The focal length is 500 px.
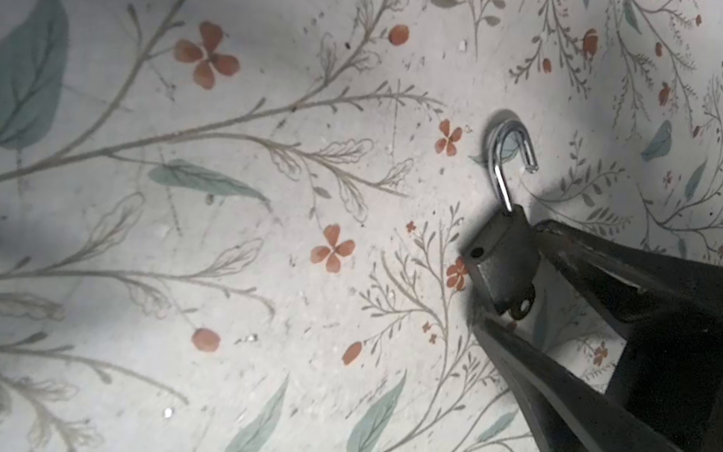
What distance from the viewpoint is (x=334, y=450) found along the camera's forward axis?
177 mm

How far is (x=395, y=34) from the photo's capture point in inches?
5.97

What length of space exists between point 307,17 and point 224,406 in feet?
0.341

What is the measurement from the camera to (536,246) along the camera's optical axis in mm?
204

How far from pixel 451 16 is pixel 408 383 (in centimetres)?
12.4

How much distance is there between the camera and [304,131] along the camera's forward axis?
143mm

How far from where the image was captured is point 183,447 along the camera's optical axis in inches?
5.76

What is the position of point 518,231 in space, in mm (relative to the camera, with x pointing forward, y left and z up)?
(196, -64, -2)

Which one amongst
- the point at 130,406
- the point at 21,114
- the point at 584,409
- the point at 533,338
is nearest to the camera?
the point at 21,114

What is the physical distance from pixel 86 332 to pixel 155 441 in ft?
0.115

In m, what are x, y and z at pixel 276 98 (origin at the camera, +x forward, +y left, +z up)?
(0.136, 0.022, 0.032)

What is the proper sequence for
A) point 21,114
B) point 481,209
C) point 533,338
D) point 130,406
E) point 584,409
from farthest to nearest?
point 533,338 → point 481,209 → point 584,409 → point 130,406 → point 21,114

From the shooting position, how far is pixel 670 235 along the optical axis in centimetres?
29.2

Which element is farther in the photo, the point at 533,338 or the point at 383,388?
the point at 533,338

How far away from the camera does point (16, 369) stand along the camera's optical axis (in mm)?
120

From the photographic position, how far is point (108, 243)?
12.3cm

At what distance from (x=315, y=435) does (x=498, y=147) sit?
115 millimetres

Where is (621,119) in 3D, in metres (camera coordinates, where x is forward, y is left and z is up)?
(0.233, -0.129, 0.049)

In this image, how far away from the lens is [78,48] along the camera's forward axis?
0.111 metres

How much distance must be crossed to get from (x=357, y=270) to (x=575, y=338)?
14.9 centimetres

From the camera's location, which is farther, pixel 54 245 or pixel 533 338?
pixel 533 338

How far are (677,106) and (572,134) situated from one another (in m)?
0.101

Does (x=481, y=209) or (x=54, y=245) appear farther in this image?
(x=481, y=209)
